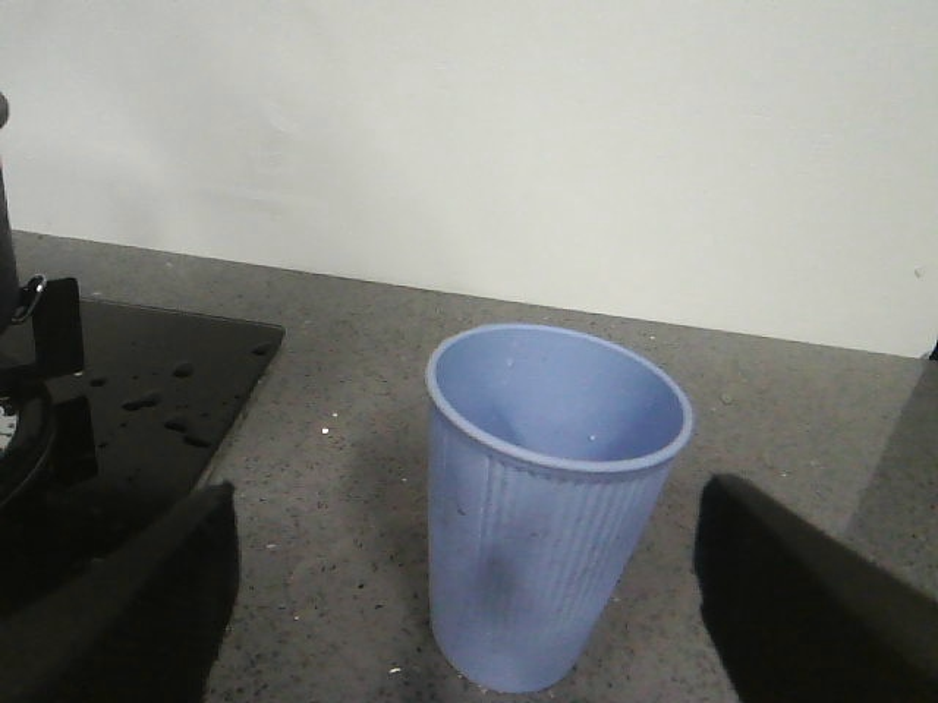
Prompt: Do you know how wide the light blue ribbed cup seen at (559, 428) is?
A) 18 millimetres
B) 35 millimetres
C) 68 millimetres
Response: C

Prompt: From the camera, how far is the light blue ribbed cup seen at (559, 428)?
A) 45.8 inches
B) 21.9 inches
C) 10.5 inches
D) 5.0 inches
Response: C

